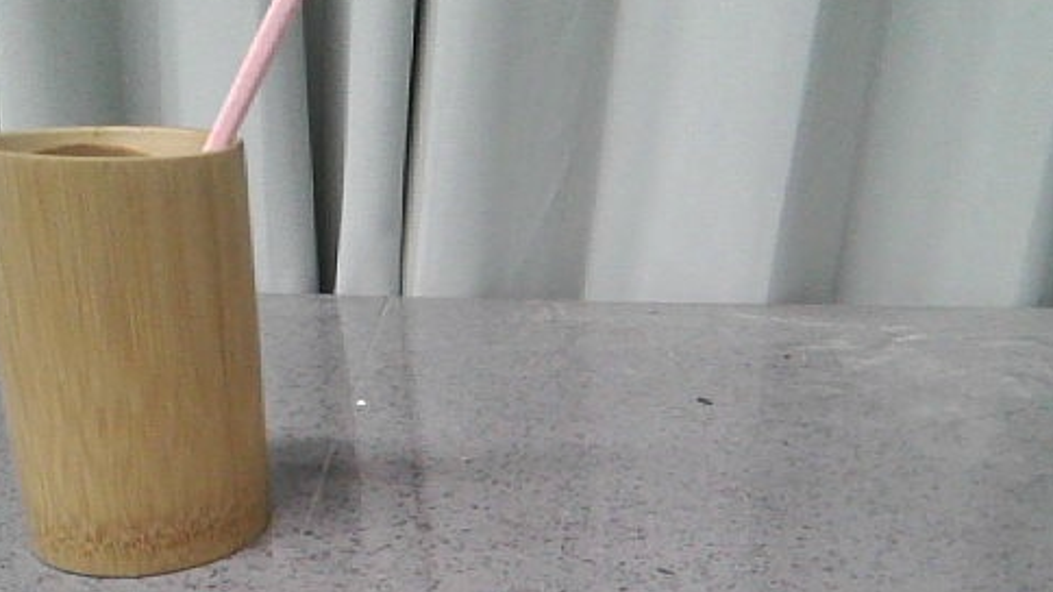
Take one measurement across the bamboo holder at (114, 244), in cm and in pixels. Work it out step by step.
Real size ≈ 14.8 cm
Edges: (101, 129), (137, 573)
Size in pixels = sqrt((137 - 101)^2 + (573 - 129)^2) = 445 px
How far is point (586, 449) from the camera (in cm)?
45.1
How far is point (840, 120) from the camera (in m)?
0.662
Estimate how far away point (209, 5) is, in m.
0.621
